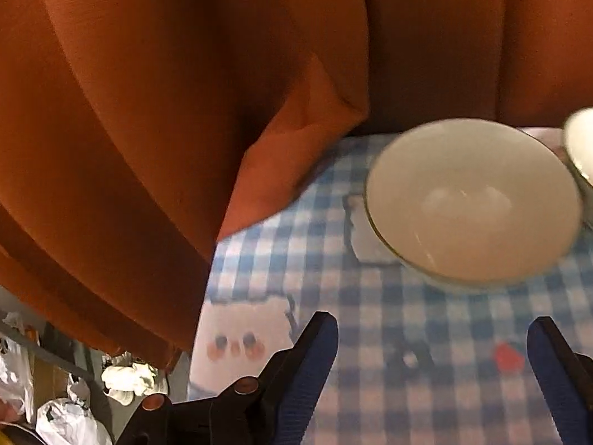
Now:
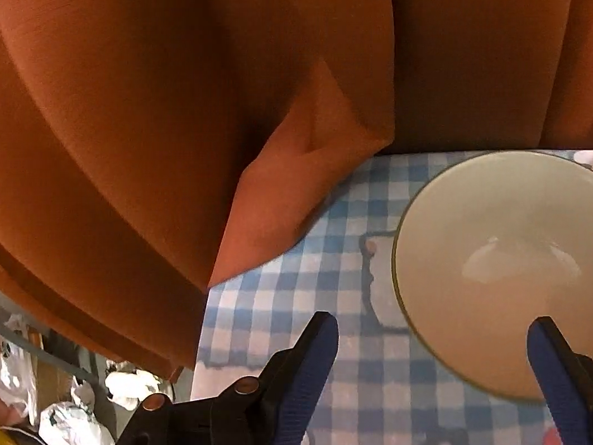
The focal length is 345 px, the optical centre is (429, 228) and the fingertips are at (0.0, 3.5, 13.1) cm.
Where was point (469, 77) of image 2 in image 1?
[427, 65]
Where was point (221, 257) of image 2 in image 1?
[228, 217]
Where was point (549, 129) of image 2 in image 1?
[500, 109]
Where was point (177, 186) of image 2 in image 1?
[190, 161]
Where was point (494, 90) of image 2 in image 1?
[448, 75]
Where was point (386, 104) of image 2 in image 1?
[362, 87]
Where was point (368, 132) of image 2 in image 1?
[348, 108]
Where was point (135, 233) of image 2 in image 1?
[153, 203]
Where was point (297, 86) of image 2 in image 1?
[290, 80]
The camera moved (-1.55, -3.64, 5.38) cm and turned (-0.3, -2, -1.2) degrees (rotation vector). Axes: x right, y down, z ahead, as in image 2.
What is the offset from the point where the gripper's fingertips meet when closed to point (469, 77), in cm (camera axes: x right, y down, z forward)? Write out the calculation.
In image 1: (427, 65)
Lens distortion: too large to triangulate
Depth: about 20.6 cm
Right of the camera: about 2.6 cm
Down from the camera: about -9.7 cm
From the fingertips = (right, down, depth) - fingertips = (2.6, -9.7, 20.6) - (0.0, 3.5, 13.1) = (2.6, -13.2, 7.5) cm
Between the fingers? no
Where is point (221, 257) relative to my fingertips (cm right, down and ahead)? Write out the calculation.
In image 1: (228, 217)
Lens distortion: too large to triangulate
Depth: about 22.0 cm
Right of the camera: about -15.3 cm
Down from the camera: about 2.2 cm
From the fingertips = (right, down, depth) - fingertips = (-15.3, 2.2, 22.0) - (0.0, 3.5, 13.1) = (-15.3, -1.3, 8.9) cm
Between the fingers? no
